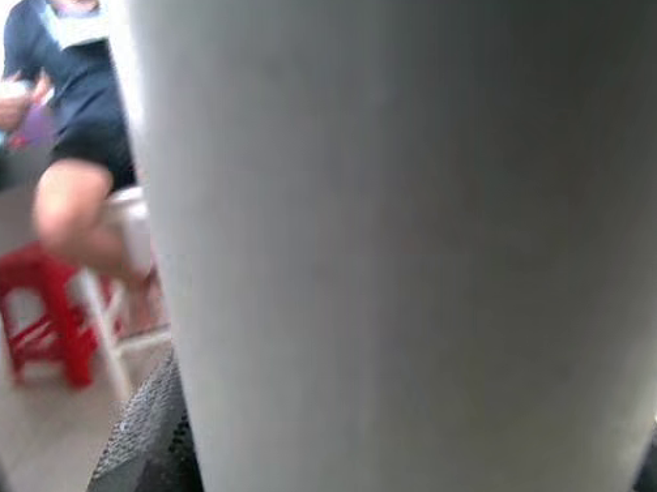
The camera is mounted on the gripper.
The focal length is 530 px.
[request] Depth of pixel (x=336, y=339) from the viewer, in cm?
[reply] 4.7
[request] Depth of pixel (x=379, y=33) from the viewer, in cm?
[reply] 3.7
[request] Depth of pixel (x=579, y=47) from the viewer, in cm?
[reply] 3.7
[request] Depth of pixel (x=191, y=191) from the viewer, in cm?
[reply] 4.8
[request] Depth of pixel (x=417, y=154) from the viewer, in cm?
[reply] 3.9
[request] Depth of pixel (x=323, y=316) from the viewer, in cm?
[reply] 4.6
